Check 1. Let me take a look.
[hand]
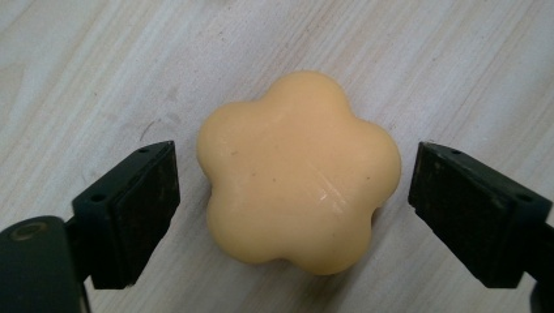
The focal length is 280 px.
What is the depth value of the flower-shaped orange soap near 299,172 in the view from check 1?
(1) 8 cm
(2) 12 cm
(1) 8 cm

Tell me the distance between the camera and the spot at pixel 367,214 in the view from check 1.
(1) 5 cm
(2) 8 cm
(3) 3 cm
(2) 8 cm

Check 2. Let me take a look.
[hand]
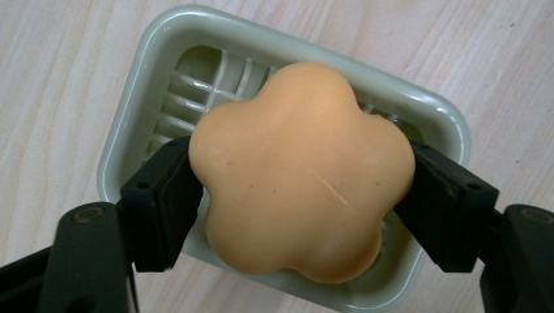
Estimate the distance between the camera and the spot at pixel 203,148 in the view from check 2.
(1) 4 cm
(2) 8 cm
(2) 8 cm

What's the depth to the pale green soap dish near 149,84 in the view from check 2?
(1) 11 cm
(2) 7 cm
(1) 11 cm

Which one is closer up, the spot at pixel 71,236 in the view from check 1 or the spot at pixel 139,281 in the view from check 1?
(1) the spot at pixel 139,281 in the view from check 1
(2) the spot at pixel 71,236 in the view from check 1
(2) the spot at pixel 71,236 in the view from check 1

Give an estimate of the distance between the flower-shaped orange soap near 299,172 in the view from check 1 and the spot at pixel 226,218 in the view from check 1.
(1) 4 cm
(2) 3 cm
(2) 3 cm

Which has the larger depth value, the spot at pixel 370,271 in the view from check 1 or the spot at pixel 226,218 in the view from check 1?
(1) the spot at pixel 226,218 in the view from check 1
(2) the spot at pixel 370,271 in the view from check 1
(2) the spot at pixel 370,271 in the view from check 1

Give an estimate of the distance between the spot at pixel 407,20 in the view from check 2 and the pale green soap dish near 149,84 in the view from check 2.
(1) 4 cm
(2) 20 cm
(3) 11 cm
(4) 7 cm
(3) 11 cm

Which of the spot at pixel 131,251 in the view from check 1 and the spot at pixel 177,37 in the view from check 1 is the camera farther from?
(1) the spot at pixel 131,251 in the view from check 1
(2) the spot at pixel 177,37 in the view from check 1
(2) the spot at pixel 177,37 in the view from check 1

